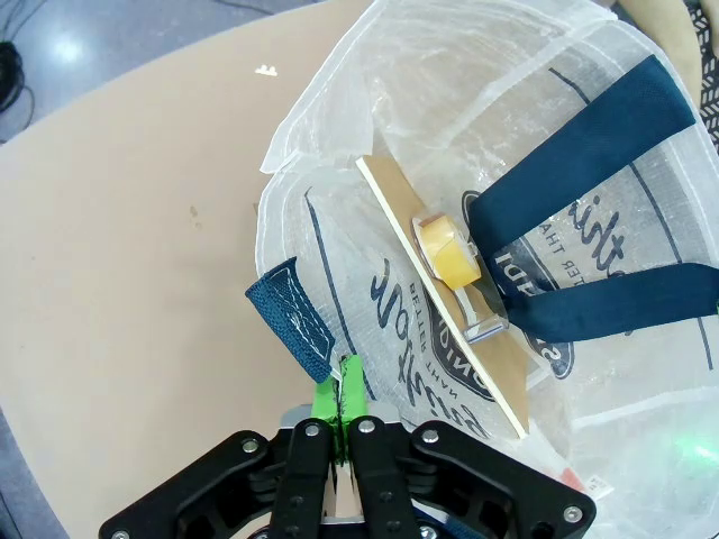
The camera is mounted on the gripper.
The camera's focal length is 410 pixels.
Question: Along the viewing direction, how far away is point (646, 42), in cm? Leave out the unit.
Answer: 11.8

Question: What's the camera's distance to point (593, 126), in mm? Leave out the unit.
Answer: 157

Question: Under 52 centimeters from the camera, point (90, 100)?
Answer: Yes.

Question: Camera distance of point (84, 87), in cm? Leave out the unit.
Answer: 117.2

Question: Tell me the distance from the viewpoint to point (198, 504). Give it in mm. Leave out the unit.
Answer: 80

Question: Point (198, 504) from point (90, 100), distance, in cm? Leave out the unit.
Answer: 41.8

